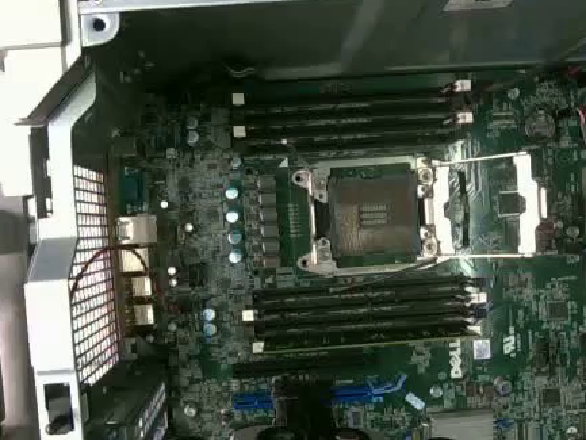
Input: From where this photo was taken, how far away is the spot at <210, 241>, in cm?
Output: roughly 34.8 cm
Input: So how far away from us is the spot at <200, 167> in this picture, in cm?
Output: roughly 34.9 cm
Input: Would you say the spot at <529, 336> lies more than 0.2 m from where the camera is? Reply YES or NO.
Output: YES
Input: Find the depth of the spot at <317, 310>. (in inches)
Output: roughly 13.8 in
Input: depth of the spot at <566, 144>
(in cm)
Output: roughly 36.2 cm
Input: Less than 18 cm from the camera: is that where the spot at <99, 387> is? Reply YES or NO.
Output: NO
